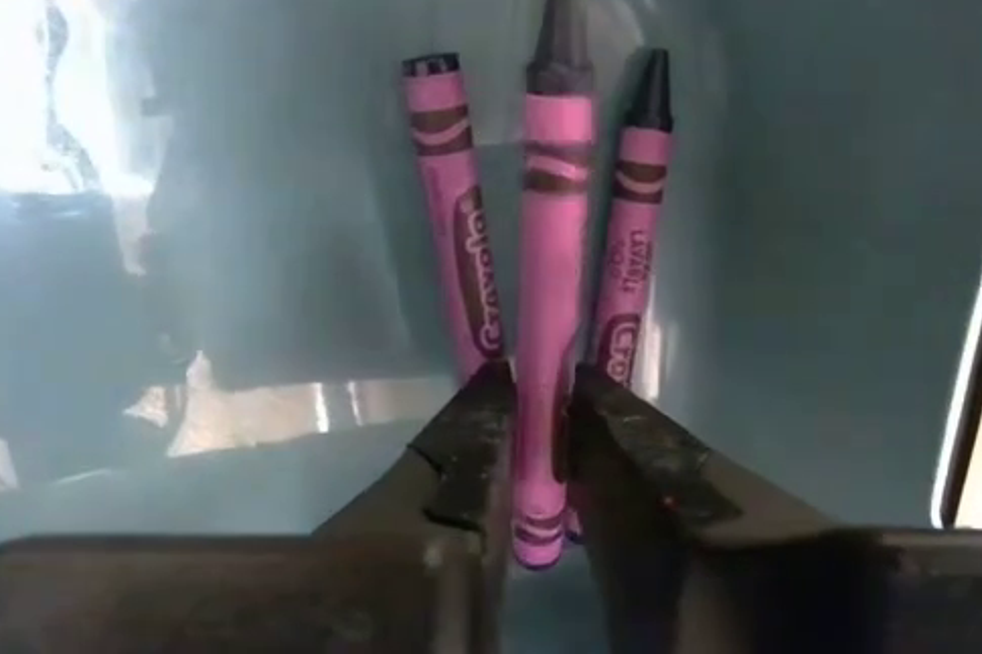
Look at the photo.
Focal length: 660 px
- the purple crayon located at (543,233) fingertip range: 3 centimetres.
